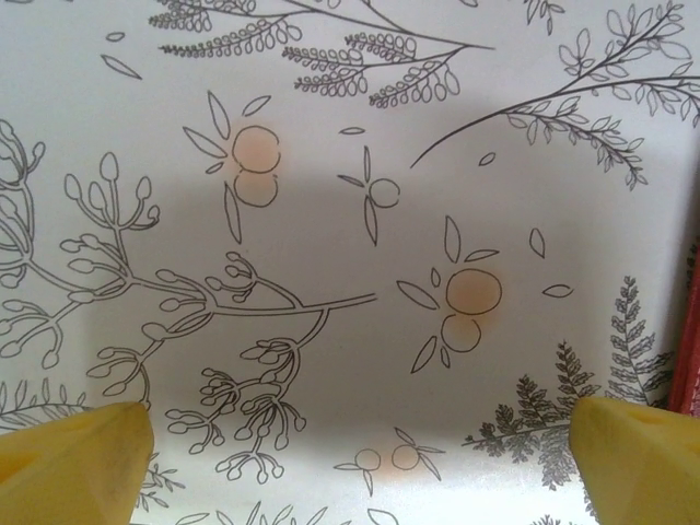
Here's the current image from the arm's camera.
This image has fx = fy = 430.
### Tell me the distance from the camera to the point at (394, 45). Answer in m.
The camera is 0.090m from the point at (394, 45).

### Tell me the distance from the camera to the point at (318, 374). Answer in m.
The camera is 0.100m from the point at (318, 374).

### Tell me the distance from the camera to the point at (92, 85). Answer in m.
The camera is 0.091m from the point at (92, 85).

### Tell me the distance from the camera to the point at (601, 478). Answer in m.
The camera is 0.084m from the point at (601, 478).

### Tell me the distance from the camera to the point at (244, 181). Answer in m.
The camera is 0.094m from the point at (244, 181).

